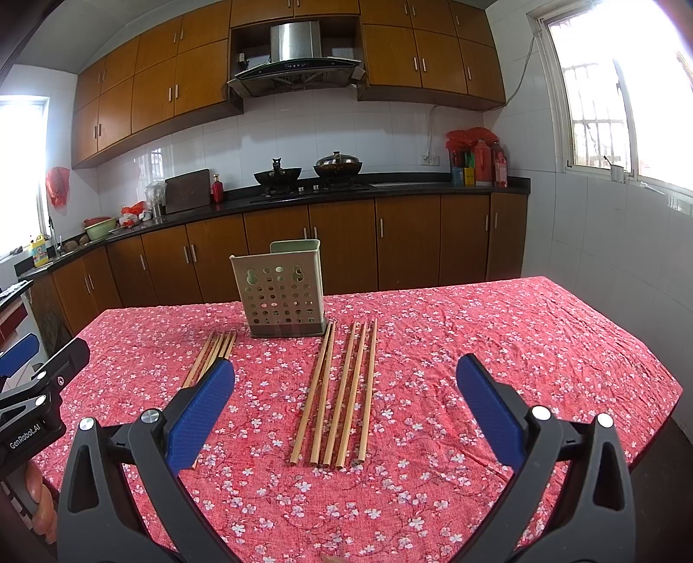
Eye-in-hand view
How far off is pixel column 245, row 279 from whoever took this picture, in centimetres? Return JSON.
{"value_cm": 36.7}
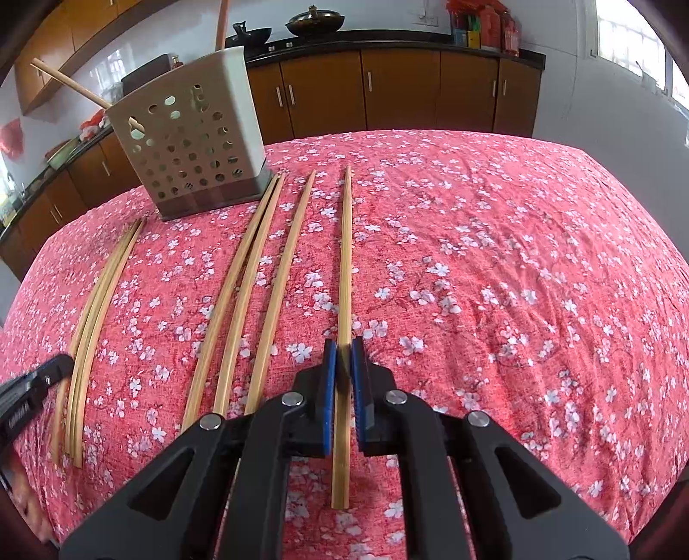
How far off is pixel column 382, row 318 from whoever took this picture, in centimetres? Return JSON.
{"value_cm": 13.5}
